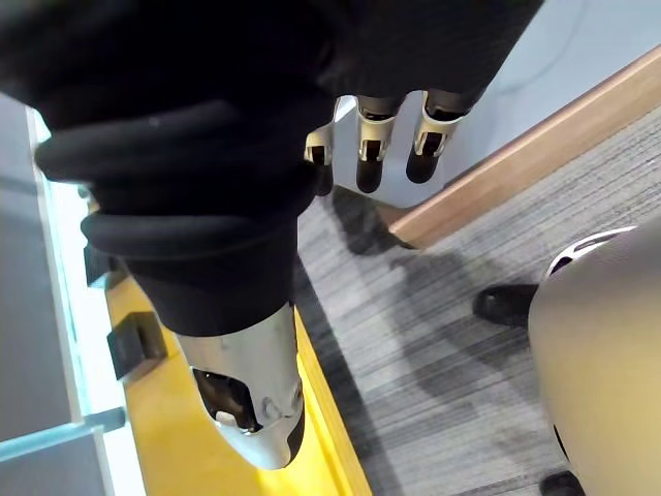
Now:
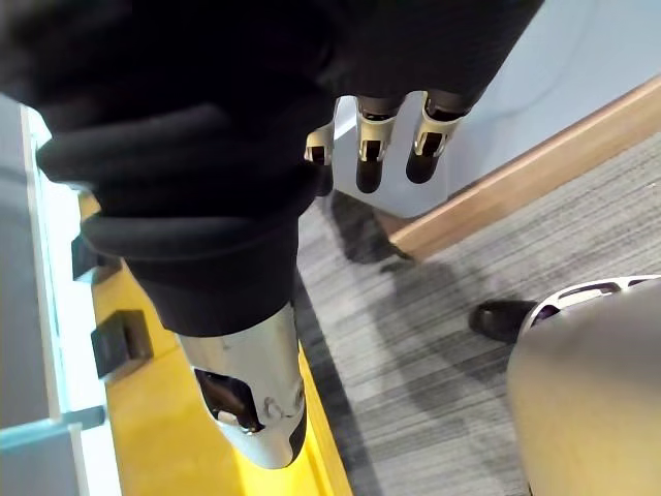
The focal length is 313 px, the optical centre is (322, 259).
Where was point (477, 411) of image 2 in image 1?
[486, 395]
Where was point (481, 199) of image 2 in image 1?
[480, 184]
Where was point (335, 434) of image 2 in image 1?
[347, 424]
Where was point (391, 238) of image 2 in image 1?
[391, 228]
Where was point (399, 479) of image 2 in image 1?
[412, 465]
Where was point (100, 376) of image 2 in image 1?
[118, 378]
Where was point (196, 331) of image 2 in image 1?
on the gripper
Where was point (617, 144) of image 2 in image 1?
[613, 122]
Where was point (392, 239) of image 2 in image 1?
[392, 229]
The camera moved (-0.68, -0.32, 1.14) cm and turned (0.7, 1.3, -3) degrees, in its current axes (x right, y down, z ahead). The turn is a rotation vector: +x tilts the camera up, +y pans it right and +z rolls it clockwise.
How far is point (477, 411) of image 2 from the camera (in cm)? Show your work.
Same point in image 1: (486, 395)
Lens distortion: small
Without the rotation = (486, 395) rotated by (-0.7, -1.3, 3) degrees = (471, 406)
Shift in x = 471 − 477 = -6 px, too small to triangulate
Depth ≈ 54.6 cm
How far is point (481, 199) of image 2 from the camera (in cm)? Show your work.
Same point in image 1: (480, 184)
Lens distortion: small
Without the rotation = (480, 184) rotated by (-0.7, -1.3, 3) degrees = (474, 197)
Shift in x = 474 − 481 = -7 px, too small to triangulate
Depth ≈ 46.8 cm
